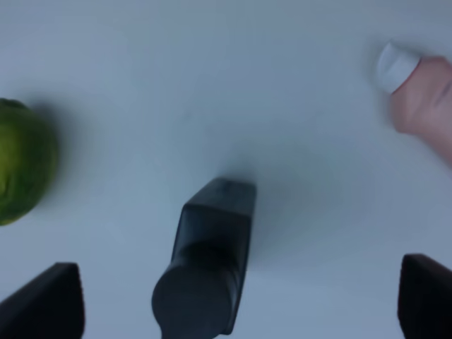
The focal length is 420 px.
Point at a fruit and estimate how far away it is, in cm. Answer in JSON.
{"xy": [29, 155], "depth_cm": 26.7}
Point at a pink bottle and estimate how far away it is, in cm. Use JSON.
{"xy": [418, 81], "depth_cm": 26.5}
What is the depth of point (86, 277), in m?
0.315
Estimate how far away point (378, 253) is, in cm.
30.8
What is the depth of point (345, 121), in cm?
30.1
